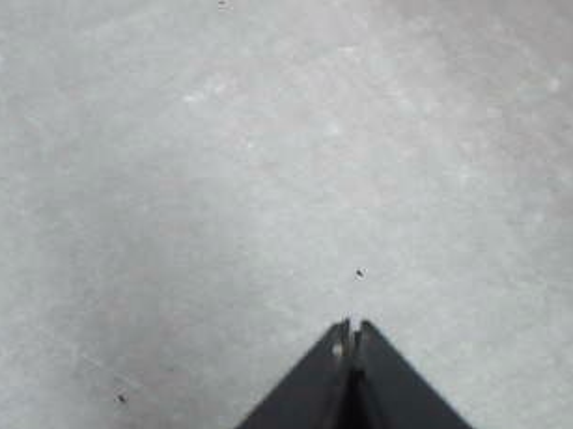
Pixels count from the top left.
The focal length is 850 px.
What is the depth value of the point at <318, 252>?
49.7 cm.

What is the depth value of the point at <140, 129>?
54.9 cm.

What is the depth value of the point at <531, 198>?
50.8 cm.

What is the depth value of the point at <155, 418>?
45.0 cm.

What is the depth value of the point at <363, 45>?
57.9 cm.

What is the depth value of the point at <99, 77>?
57.3 cm.

